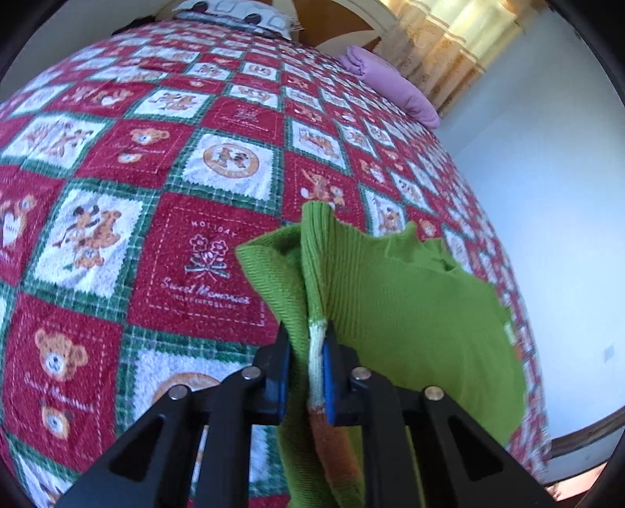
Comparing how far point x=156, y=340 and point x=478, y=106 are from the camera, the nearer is point x=156, y=340.
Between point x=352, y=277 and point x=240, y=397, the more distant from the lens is point x=352, y=277.
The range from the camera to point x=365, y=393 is 7 cm.
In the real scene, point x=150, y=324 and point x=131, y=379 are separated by 3 cm, point to point.
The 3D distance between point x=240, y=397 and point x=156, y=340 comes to 7 cm.
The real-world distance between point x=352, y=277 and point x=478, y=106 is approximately 219 cm.
